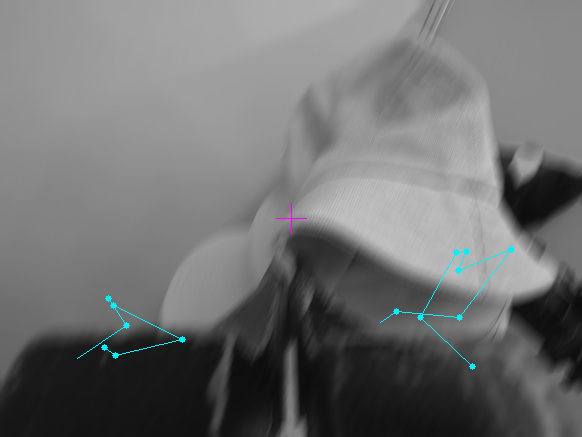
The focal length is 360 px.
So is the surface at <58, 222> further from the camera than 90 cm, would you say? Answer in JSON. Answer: {"estimate": false}
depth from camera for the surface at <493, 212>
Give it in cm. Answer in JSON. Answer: {"estimate_cm": 15.6}
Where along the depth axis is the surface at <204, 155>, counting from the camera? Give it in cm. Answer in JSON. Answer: {"estimate_cm": 51.4}
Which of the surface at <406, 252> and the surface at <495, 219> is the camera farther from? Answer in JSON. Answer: {"estimate": "surface at <495, 219>"}
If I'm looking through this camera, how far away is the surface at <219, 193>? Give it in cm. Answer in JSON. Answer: {"estimate_cm": 56.5}
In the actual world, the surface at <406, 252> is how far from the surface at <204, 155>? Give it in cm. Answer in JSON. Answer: {"estimate_cm": 43.3}
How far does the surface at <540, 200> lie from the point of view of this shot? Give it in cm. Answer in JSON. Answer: {"estimate_cm": 58.5}
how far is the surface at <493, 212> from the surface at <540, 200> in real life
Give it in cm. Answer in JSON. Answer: {"estimate_cm": 53.5}
